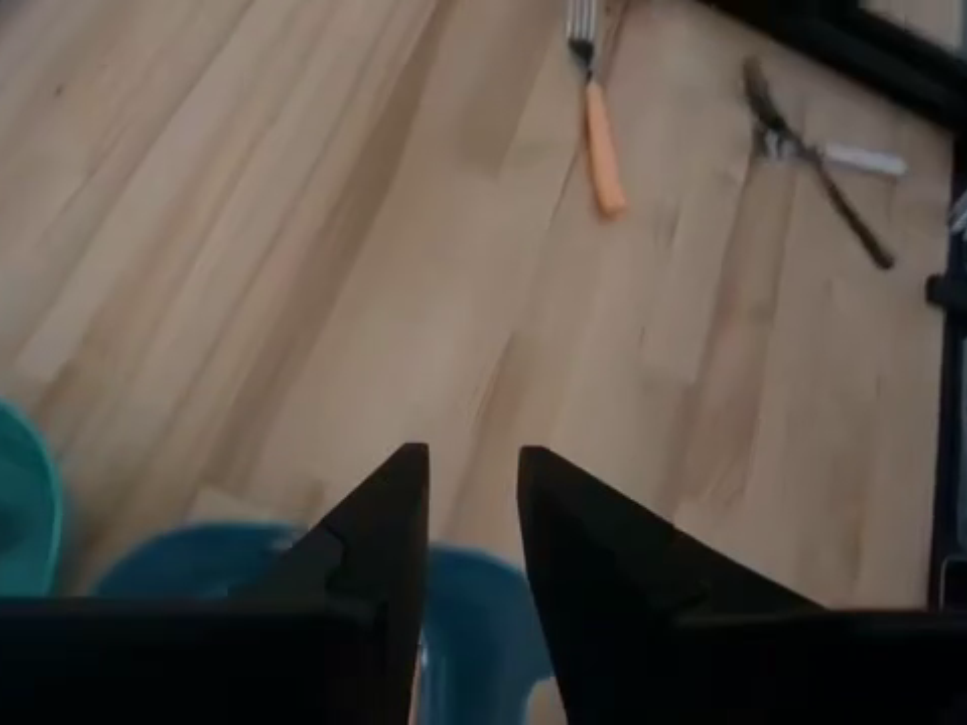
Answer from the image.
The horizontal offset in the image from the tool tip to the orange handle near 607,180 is 121 mm to the right.
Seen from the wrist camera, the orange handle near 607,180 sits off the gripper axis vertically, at 23 mm up.
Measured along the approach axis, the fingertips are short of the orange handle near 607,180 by 396 mm.
